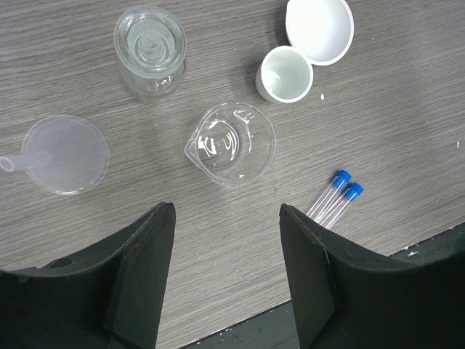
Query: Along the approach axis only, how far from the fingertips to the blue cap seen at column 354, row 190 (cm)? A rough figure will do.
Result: Still 9 centimetres.
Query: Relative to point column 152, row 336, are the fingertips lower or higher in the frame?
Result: In the frame, the fingertips appear higher than point column 152, row 336.
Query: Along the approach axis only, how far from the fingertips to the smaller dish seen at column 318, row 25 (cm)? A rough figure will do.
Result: Still 19 centimetres.
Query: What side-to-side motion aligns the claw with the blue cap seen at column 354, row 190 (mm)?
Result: 126 millimetres to the right.
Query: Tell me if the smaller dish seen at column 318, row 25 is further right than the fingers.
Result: yes
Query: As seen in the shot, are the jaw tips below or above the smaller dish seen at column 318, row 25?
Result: The jaw tips appear below the smaller dish seen at column 318, row 25 in the shot.
